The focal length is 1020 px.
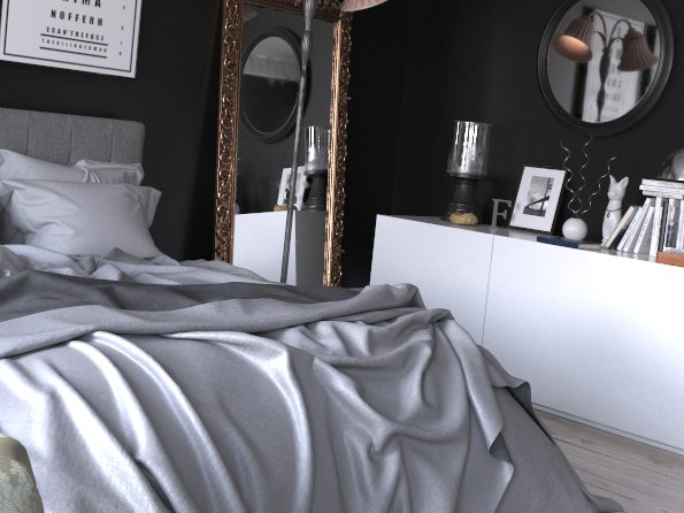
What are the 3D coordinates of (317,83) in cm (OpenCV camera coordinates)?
(-15, -109, 636)

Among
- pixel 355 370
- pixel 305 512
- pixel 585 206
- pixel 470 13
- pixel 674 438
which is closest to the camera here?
pixel 305 512

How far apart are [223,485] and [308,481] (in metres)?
0.31

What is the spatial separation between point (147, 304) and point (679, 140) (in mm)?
3335

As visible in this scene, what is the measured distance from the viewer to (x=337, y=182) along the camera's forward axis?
650cm

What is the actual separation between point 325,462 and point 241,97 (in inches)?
133

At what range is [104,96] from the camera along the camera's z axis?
18.0ft

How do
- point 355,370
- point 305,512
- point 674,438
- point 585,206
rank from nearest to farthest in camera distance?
point 305,512 → point 355,370 → point 674,438 → point 585,206

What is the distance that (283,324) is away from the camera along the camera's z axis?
336cm

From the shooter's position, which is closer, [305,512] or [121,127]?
[305,512]

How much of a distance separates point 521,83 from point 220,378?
12.6ft

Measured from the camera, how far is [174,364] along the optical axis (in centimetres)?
293

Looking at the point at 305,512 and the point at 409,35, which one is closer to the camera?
the point at 305,512

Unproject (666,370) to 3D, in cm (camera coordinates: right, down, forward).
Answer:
(153, 54, 479)

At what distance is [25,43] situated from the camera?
201 inches

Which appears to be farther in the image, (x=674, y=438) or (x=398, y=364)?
(x=674, y=438)

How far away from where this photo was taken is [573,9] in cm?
590

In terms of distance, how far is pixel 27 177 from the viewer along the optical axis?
16.1ft

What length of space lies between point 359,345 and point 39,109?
265 centimetres

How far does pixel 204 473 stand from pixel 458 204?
3810 millimetres

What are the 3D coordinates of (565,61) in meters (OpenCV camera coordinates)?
(1.32, -1.15, 5.94)

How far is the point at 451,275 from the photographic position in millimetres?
5786

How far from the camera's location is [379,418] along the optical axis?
3120 mm
